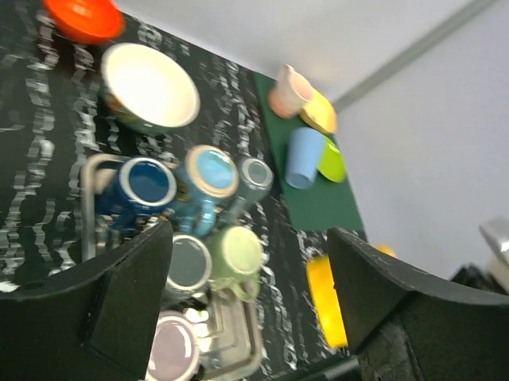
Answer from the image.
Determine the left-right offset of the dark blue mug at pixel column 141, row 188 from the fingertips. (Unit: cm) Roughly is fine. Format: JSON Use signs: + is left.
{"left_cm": 14}
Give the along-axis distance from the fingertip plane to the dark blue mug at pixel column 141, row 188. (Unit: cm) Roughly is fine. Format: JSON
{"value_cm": 18}
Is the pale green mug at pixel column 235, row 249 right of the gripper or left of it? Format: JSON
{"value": "left"}
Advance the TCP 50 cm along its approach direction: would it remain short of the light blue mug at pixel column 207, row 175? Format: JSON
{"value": false}
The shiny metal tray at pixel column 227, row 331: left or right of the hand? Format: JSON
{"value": "left"}
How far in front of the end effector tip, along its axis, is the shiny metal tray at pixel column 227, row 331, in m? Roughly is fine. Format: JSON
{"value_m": 0.07}
